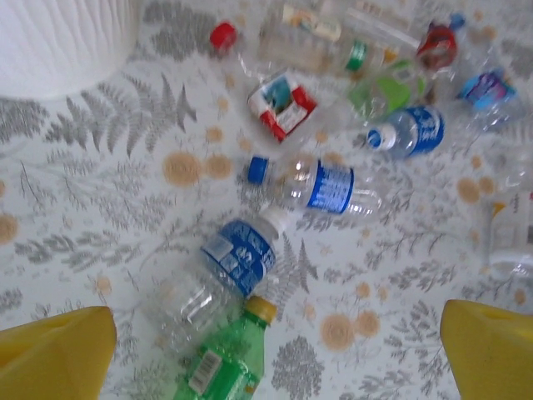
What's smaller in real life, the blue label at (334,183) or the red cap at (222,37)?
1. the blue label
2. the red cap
2. the red cap
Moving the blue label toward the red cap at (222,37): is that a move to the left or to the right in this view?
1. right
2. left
2. left
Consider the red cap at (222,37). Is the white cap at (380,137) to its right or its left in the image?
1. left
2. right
2. right
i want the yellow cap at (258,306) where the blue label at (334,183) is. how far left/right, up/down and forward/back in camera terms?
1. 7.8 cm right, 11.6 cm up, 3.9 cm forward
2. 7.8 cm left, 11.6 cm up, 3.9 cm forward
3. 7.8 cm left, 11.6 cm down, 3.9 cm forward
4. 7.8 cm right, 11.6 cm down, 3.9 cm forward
1. 7.8 cm right, 11.6 cm up, 3.9 cm forward
